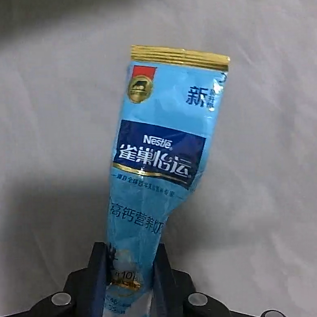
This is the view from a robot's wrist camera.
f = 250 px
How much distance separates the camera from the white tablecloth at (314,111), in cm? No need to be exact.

The camera is 11 centimeters from the white tablecloth at (314,111).

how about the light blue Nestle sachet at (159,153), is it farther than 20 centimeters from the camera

no

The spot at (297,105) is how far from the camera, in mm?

It's about 113 millimeters away.

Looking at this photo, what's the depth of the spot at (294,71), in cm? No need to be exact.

Around 11 centimeters.

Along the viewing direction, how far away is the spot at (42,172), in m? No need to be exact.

Roughly 0.12 meters from the viewpoint.

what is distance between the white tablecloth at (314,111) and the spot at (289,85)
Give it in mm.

They're about 19 millimeters apart.

